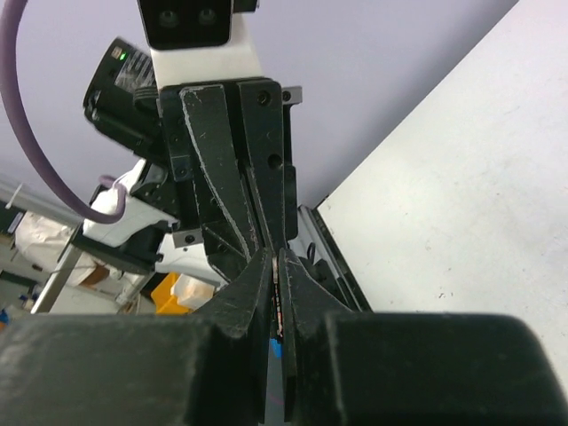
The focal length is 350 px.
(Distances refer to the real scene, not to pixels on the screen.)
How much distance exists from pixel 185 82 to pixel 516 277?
469 mm

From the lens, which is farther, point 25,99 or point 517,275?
point 25,99

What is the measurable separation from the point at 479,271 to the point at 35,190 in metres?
0.79

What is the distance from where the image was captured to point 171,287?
3.142 feet

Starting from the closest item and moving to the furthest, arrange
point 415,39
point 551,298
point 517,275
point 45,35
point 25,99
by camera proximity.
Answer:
point 551,298 → point 517,275 → point 45,35 → point 25,99 → point 415,39

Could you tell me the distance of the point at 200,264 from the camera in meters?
0.55

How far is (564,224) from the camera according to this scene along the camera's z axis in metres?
0.44

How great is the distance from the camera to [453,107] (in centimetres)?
65.9

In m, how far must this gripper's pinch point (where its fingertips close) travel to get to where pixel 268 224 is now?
0.02

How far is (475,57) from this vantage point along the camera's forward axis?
0.68 meters

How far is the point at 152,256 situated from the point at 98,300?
2.41 metres

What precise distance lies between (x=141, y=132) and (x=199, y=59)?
96 mm

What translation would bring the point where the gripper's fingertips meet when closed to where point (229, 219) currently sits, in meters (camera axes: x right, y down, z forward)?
(-0.022, -0.015, 0.018)

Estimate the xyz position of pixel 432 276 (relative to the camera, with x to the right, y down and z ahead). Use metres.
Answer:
(0.232, 0.100, 0.536)

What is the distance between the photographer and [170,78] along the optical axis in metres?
0.18

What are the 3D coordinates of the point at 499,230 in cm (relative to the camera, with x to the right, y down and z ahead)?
(30.9, 2.6, 49.2)

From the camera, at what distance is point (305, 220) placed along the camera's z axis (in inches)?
32.97

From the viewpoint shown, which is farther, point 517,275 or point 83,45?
point 83,45

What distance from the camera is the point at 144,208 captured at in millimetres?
360

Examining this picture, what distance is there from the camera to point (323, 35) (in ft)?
2.15

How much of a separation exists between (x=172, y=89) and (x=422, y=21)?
26.75 inches

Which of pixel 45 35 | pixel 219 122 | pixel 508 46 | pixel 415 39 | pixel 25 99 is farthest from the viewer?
pixel 415 39

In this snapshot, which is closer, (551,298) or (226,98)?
(226,98)

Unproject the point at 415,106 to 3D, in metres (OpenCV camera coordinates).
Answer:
(0.302, -0.236, 0.784)

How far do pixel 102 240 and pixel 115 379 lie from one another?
1.524 feet

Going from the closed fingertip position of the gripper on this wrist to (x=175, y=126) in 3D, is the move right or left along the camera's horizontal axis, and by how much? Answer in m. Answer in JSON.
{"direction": "left", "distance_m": 0.053}

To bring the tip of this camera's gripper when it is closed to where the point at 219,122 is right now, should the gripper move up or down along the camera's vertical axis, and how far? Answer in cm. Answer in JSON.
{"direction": "up", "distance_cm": 6.3}
